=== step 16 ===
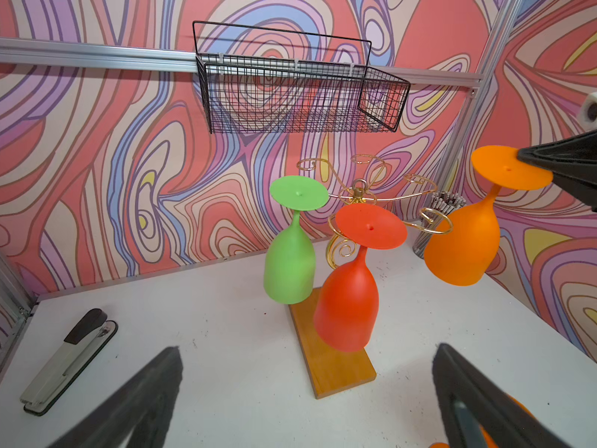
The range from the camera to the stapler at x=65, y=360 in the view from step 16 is 0.433 m.
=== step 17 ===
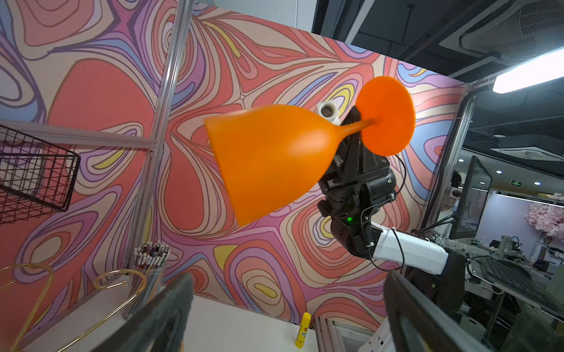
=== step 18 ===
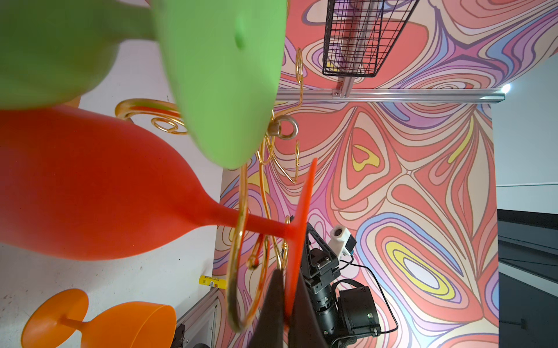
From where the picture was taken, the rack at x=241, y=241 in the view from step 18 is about 0.098 m away.
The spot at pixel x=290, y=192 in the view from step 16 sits 0.317 m from the camera.
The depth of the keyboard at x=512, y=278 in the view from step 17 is 0.556 m.
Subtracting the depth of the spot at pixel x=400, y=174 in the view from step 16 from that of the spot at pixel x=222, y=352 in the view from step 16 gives -0.336 m.
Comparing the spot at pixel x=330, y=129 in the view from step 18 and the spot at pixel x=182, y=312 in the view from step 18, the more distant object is the spot at pixel x=330, y=129 in the view from step 18.
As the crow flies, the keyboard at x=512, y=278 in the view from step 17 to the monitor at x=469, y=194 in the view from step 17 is 0.248 m.
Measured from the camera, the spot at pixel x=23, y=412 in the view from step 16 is 0.408 m away.
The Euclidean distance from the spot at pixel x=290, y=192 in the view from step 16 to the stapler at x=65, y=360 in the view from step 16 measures 0.478 m.
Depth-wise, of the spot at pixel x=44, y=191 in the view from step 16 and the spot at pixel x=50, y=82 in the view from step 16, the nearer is the spot at pixel x=50, y=82 in the view from step 16.
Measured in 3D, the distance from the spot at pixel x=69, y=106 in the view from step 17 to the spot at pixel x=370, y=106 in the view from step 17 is 0.623 m.
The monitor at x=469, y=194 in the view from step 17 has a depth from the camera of 0.569 m.
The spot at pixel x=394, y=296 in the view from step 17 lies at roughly 0.085 m from the camera.
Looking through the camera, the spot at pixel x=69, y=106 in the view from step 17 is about 0.440 m away.
